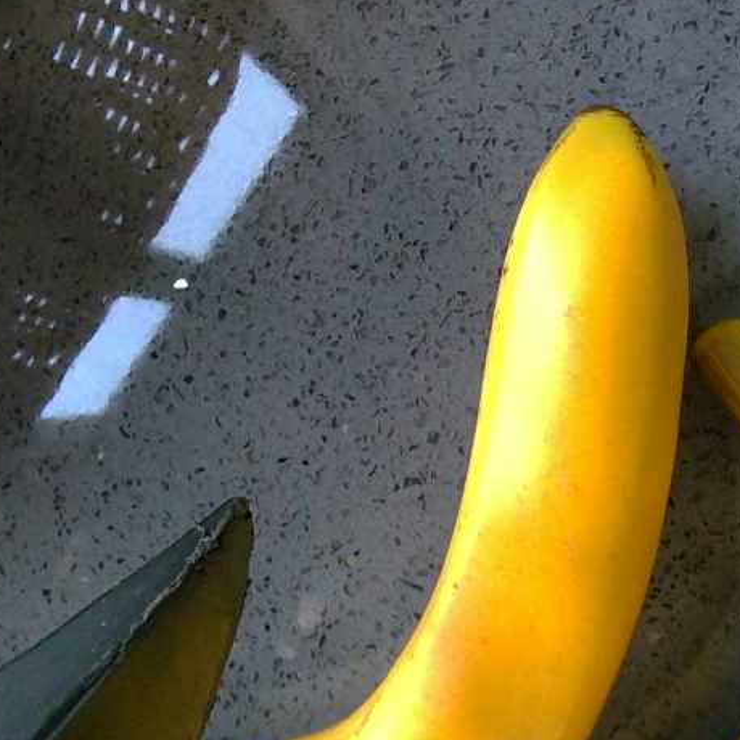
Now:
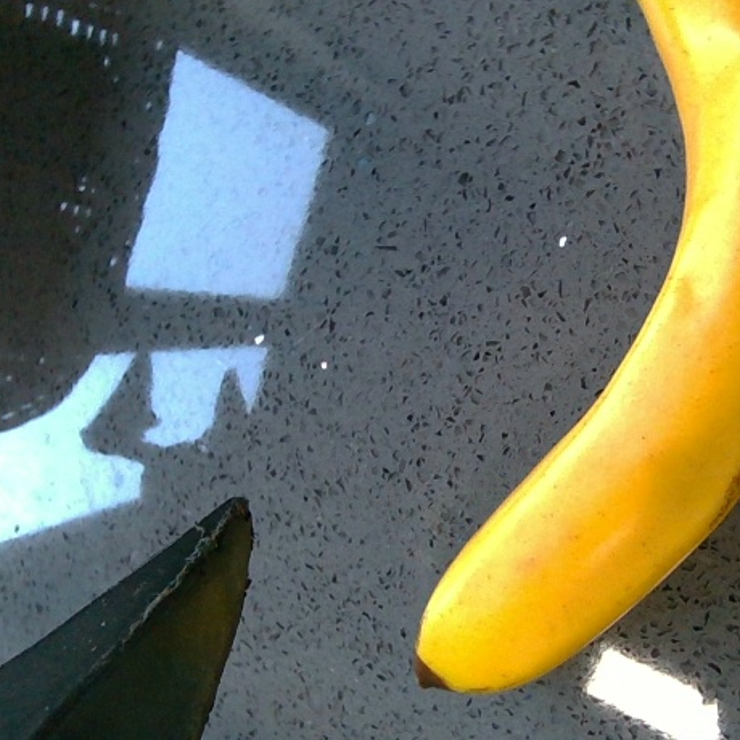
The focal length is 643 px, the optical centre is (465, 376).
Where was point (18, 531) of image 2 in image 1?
out of view
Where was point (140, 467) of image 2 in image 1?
hidden
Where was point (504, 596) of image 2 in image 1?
out of view
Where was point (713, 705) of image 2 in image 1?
out of view
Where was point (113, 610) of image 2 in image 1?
on the gripper
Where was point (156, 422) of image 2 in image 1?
hidden
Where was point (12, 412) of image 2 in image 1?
out of view
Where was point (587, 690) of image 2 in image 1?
out of view
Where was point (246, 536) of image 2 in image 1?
on the gripper
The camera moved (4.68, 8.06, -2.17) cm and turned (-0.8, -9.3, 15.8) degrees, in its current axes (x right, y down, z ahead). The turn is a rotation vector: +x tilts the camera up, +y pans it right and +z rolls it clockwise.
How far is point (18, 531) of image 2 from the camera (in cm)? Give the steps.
In image 1: out of view, so can't triangulate
Depth ≈ 21.9 cm
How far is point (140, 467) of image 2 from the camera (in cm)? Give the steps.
In image 1: hidden, so can't triangulate
Depth ≈ 20.1 cm
